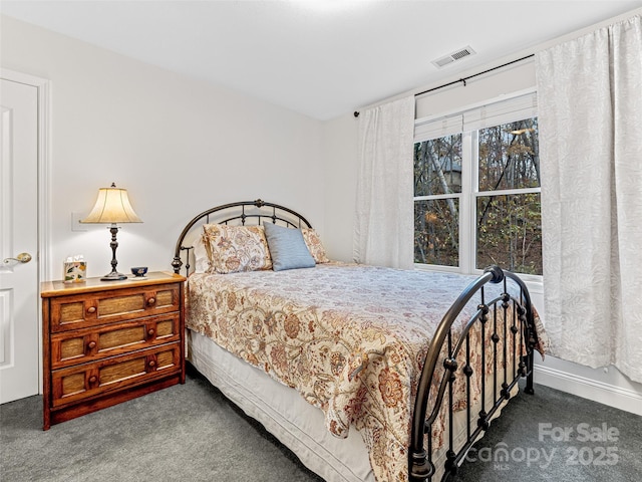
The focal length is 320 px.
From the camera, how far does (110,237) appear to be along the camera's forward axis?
2.48 m

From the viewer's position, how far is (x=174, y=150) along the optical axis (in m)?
2.81

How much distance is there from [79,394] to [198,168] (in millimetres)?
1912

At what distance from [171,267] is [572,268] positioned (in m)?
3.06

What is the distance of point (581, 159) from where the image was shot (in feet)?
6.97

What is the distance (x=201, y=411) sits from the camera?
6.60 feet

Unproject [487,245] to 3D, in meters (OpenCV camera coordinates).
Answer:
(1.46, 0.04, 2.84)

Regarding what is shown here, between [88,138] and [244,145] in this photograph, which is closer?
[88,138]

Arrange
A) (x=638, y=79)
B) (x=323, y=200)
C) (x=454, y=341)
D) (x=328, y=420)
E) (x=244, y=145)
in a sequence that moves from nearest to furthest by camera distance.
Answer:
(x=328, y=420), (x=454, y=341), (x=638, y=79), (x=244, y=145), (x=323, y=200)

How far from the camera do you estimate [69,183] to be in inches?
90.4

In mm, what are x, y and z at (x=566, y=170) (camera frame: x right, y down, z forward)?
(1657, -478, 2180)

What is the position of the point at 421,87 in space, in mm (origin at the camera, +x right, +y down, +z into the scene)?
(952, -1444, 3045)

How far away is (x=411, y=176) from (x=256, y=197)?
5.20 ft

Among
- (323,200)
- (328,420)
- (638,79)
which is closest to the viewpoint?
(328,420)

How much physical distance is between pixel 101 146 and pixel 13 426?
1.87 meters

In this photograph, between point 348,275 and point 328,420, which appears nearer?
point 328,420

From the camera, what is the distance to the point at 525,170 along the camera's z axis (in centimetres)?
264

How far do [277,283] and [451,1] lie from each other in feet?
6.75

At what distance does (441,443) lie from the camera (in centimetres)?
122

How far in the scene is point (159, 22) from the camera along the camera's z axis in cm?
215

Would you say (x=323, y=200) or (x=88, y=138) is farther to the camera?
(x=323, y=200)

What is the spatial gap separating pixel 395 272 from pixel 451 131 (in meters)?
1.40

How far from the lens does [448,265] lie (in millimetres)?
3070
